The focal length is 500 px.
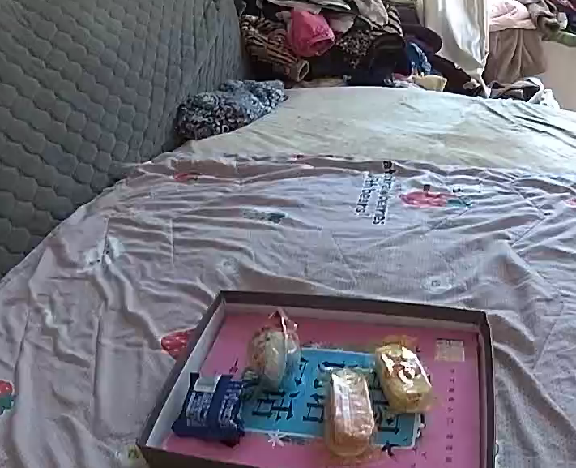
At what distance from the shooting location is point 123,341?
54.5 centimetres

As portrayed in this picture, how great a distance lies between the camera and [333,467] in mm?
367

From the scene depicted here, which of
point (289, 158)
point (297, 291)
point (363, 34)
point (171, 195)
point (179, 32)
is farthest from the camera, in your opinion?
point (363, 34)

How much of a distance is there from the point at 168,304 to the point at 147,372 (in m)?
0.12

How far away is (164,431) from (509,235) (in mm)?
520

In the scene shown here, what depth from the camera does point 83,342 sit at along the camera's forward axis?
54.8 centimetres

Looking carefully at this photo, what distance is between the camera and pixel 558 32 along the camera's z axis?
2.22 m

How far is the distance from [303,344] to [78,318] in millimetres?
294

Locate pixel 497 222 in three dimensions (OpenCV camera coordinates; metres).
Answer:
(0.306, -0.027, 0.693)

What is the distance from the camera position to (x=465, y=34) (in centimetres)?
217.8

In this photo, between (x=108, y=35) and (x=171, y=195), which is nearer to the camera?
(x=171, y=195)

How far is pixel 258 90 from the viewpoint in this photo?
1481mm

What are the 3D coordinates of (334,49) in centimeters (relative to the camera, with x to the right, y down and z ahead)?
(15.7, -70.2, 177.5)

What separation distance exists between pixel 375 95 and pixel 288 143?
54.8cm

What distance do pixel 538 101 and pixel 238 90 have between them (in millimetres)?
1378

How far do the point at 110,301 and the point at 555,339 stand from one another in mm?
538

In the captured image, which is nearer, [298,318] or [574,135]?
[298,318]

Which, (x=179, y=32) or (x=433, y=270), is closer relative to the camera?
(x=433, y=270)

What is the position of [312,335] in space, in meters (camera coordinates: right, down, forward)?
(0.026, 0.107, 0.518)

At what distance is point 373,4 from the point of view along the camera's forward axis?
1.93 meters

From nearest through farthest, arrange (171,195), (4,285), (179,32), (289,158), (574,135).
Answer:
(4,285)
(171,195)
(289,158)
(574,135)
(179,32)

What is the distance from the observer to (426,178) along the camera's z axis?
33.86 inches

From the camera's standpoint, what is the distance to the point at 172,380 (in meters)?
0.45
